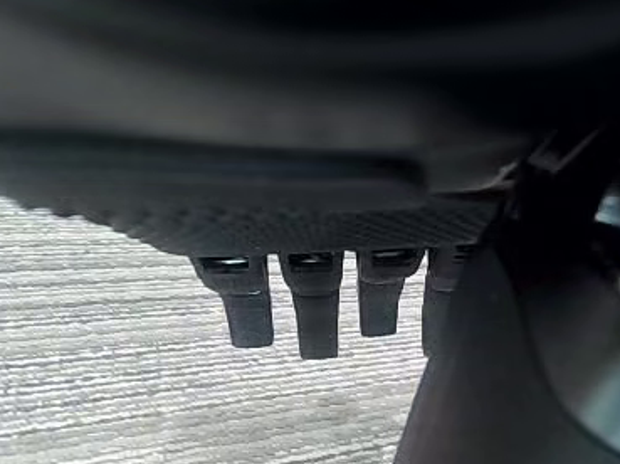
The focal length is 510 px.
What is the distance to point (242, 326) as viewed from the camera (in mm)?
165

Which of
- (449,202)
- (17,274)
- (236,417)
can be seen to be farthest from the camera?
(17,274)

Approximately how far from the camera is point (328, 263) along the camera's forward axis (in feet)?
0.40

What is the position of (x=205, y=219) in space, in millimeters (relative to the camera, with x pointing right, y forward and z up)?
(-16, 79, 2)

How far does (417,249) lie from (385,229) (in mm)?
20

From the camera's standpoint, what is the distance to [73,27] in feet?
0.15

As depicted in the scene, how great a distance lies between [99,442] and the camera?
9.61 inches

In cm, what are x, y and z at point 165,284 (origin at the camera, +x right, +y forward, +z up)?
(-9.1, 33.0, -3.5)

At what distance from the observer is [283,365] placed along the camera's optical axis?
289 millimetres

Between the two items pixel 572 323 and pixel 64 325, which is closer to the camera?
pixel 572 323

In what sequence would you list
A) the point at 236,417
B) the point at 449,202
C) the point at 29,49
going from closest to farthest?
the point at 29,49 < the point at 449,202 < the point at 236,417

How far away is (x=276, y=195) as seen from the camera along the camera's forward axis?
6.6 centimetres

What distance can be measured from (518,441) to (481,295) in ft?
0.06

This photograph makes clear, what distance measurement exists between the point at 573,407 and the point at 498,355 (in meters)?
0.01

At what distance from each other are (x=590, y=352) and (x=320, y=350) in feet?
0.43

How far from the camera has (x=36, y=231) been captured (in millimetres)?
354

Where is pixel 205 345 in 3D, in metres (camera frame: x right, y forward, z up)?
(-0.060, 0.295, -0.066)

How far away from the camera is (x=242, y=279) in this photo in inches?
5.32

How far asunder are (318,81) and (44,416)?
0.859ft

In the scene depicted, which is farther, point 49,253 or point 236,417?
point 49,253

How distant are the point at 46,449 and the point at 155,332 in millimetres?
82

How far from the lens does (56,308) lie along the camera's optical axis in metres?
0.31

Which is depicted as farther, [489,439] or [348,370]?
[348,370]
